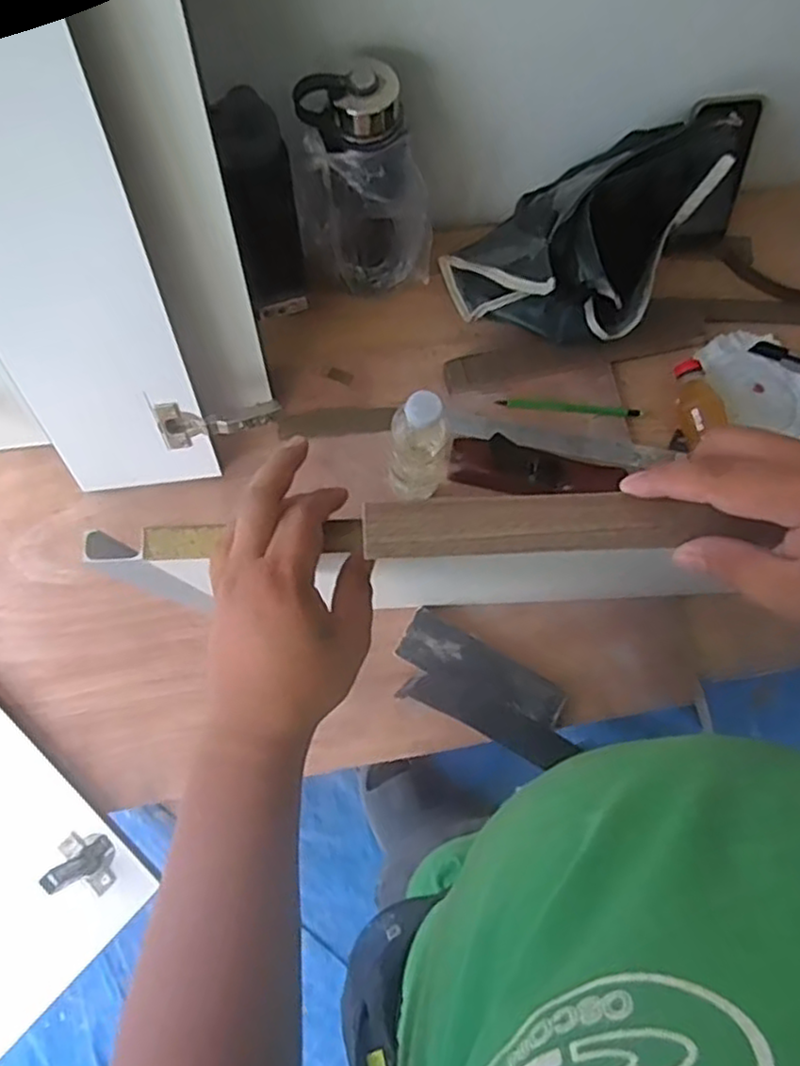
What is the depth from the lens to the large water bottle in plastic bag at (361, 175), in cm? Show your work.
Edge pixels: (349, 59), (405, 284)
Actual size across the line of sight: about 24.7 cm
Apparent size = sqrt((405 - 349)^2 + (284 - 59)^2) = 232 px
Focal length: about 700 px
Depth = focal length * actual size / apparent size = 700 * 24.7 / 232 = 74.5 cm
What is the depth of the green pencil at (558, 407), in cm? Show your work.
Edge pixels: (495, 401), (641, 413)
Actual size across the line of sight: about 17.1 cm
Apparent size = sqrt((641 - 495)^2 + (413 - 401)^2) = 146 px
Depth = focal length * actual size / apparent size = 700 * 17.1 / 146 = 82.0 cm
